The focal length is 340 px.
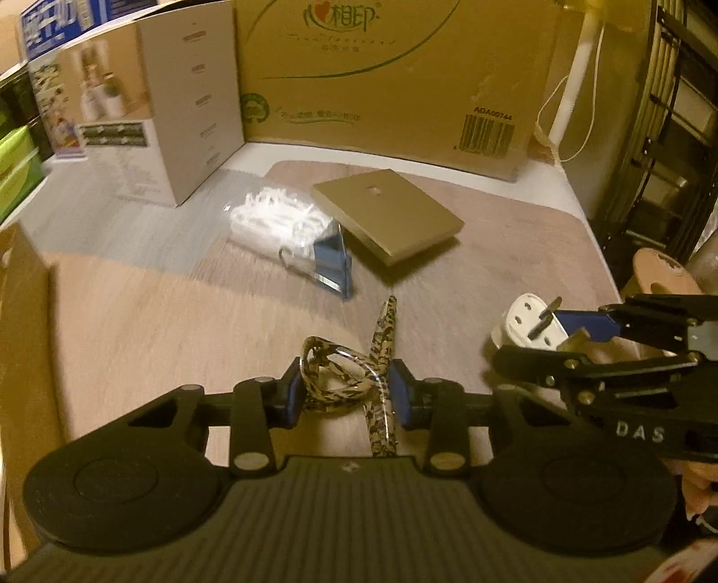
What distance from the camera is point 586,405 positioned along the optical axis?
10.3cm

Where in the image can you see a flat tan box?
[388,214]

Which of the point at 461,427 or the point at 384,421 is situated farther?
the point at 384,421

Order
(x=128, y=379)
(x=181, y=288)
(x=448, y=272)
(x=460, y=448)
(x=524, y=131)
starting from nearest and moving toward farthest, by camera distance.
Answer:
(x=460, y=448)
(x=128, y=379)
(x=181, y=288)
(x=448, y=272)
(x=524, y=131)

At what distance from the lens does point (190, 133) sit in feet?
0.851

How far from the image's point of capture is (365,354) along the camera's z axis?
0.200m

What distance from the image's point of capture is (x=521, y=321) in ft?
0.557

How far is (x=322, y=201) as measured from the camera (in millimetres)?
233

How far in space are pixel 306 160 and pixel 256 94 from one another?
9.7 cm

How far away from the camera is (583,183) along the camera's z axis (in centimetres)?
82.7

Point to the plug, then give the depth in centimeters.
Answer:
[530,321], 17.0 centimeters

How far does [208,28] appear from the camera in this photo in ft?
0.711

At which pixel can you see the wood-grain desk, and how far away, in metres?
[158,324], 0.200 metres

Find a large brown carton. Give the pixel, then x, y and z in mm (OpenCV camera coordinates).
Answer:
(394, 75), at (42, -201, 276)

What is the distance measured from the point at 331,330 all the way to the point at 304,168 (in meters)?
0.190

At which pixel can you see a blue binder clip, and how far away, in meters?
(334, 264), 0.205 meters

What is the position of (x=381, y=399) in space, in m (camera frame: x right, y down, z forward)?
(0.014, 0.051, 0.144)

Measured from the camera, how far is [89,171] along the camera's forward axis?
1.063ft

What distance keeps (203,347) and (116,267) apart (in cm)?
12.0

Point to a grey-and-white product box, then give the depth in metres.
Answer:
[148, 117], 0.207 metres

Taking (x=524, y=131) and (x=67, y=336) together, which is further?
(x=524, y=131)

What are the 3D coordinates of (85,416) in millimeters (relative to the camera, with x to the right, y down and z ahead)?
(-167, 83, 150)

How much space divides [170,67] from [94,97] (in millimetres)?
80
